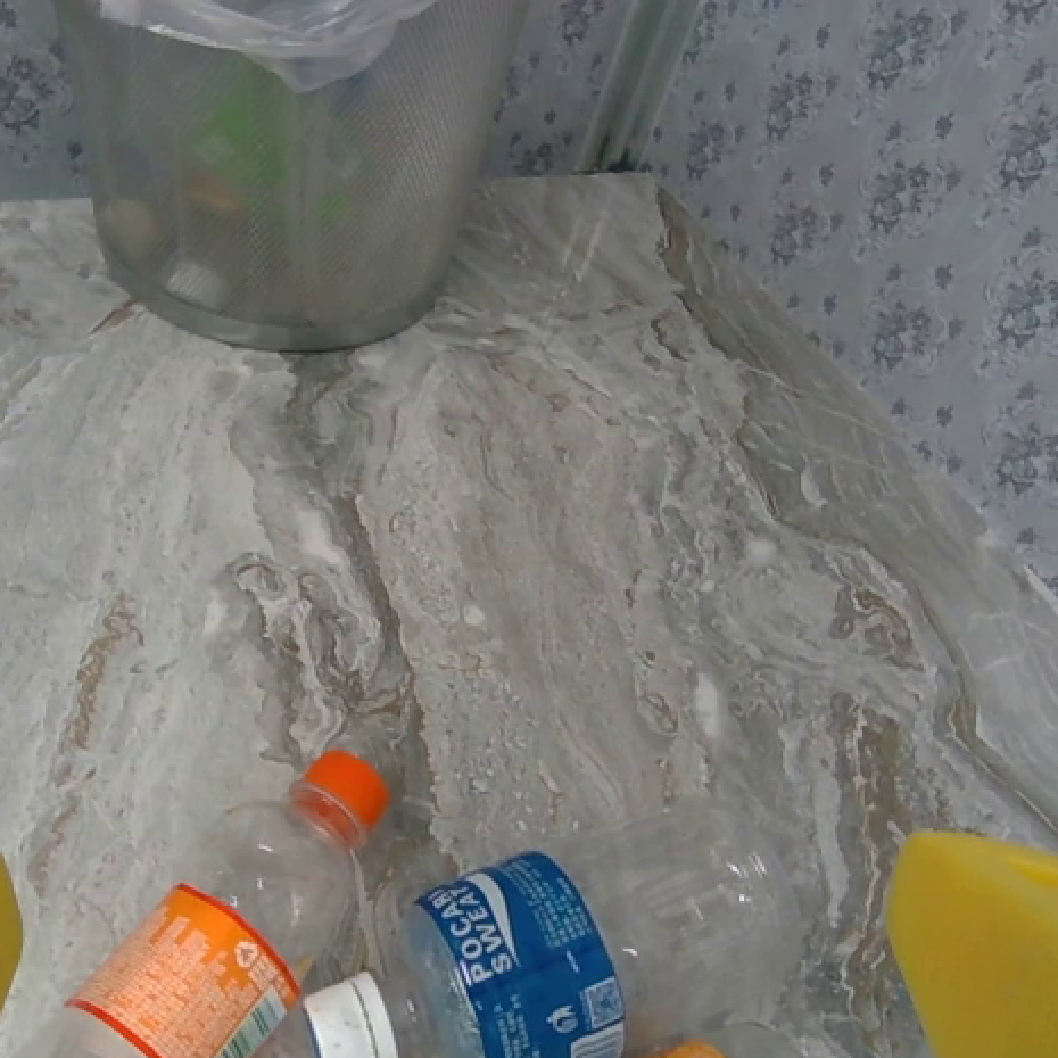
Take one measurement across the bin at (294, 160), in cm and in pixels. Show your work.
Actual size ≈ 20.5 cm
Edge pixels: (87, 175), (476, 175)
Apparent size = 476 - 87 = 389 px
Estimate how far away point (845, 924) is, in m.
0.35
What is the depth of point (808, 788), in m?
0.39
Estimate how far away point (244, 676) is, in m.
0.37
